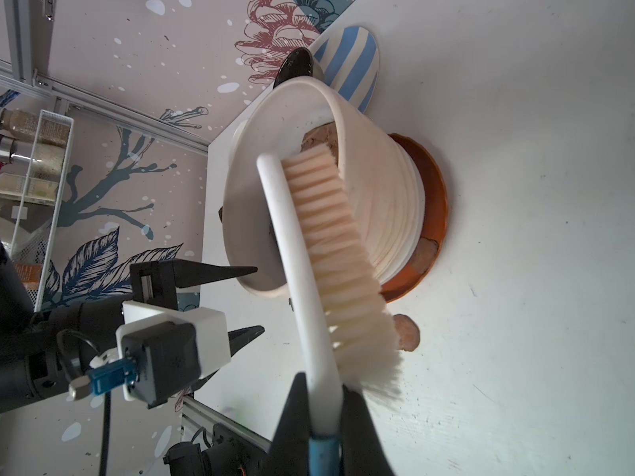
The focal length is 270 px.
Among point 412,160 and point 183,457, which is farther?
point 183,457

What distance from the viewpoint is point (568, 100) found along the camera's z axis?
0.241 metres

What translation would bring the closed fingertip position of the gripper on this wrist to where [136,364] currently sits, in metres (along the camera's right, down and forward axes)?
(-0.107, 0.018, 0.061)

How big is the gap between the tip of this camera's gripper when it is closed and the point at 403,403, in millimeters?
282

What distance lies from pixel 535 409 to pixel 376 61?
1.446 ft

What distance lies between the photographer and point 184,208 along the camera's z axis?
2.828 feet

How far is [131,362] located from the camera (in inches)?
6.27

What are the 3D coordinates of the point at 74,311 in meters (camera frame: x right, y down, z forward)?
(-0.183, 0.052, 0.207)

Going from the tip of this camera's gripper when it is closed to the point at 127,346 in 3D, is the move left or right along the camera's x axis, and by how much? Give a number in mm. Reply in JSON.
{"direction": "left", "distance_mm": 115}

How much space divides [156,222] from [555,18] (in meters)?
0.911

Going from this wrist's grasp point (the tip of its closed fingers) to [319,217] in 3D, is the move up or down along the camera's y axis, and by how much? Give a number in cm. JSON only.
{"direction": "up", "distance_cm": 5.6}

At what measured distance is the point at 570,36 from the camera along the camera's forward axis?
0.803 feet

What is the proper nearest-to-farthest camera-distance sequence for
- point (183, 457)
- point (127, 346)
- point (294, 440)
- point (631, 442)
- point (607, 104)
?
1. point (294, 440)
2. point (127, 346)
3. point (631, 442)
4. point (607, 104)
5. point (183, 457)

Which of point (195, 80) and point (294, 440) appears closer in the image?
point (294, 440)

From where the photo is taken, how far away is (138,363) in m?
0.155

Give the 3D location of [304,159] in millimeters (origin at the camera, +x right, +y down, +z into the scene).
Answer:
(-5, -29, 106)

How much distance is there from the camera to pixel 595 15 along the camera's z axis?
233 mm

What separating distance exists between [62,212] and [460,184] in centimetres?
86.4

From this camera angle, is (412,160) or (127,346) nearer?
(127,346)

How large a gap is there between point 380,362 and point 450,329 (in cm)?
25.0

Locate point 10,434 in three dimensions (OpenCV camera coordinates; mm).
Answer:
(-623, 373, 565)

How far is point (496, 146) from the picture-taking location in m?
0.280

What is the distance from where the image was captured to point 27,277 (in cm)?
54.8

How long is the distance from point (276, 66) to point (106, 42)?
1.197 ft

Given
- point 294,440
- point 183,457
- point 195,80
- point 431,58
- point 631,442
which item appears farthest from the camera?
point 195,80

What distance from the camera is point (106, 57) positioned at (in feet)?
2.027

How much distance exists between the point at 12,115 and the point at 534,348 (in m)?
0.940
